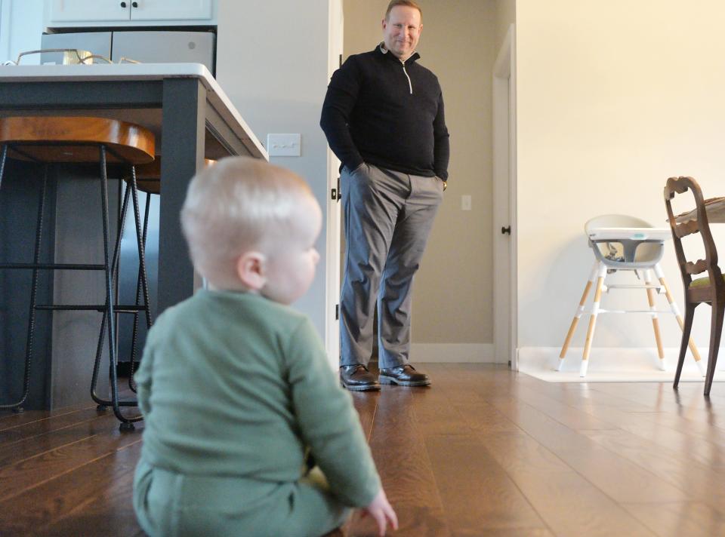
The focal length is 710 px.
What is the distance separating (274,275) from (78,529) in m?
0.42

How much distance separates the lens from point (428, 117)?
2900 millimetres

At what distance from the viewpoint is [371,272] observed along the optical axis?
9.01ft

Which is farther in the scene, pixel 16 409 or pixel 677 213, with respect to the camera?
pixel 677 213

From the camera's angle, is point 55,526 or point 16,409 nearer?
point 55,526

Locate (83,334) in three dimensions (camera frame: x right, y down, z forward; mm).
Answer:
(-881, 209, 2248)

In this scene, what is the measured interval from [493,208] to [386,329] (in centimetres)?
244

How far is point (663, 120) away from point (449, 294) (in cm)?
180

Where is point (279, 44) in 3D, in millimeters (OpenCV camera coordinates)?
(-387, -1040, 3305)

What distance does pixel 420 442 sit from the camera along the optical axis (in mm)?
1534

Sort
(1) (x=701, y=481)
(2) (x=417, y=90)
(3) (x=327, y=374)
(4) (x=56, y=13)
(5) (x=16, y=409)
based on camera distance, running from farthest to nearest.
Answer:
(4) (x=56, y=13) > (2) (x=417, y=90) > (5) (x=16, y=409) > (1) (x=701, y=481) > (3) (x=327, y=374)

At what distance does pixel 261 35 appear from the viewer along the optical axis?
3312mm

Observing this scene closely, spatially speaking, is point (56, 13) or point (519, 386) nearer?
point (519, 386)

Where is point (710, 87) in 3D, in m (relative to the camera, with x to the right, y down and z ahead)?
(2.11, -1.10, 4.32)

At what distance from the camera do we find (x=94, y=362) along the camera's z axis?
2270 millimetres

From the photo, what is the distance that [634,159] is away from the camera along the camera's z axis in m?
4.30

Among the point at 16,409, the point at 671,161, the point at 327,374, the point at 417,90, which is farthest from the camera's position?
the point at 671,161

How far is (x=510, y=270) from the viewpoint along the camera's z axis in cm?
477

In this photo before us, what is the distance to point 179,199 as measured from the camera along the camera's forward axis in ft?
4.70

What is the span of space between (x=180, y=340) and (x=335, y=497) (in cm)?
26

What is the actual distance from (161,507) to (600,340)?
3.83 meters

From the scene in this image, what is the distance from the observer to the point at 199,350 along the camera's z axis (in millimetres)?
754

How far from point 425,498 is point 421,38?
464cm
